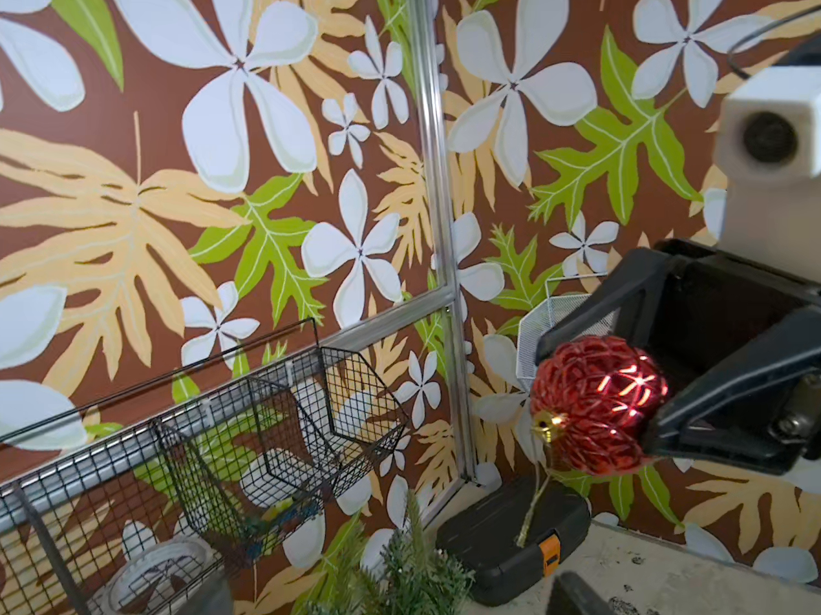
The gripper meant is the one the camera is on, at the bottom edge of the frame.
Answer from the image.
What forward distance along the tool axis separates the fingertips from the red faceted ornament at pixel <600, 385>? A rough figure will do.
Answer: ~0.08 metres
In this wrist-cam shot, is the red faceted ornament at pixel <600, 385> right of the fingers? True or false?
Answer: true
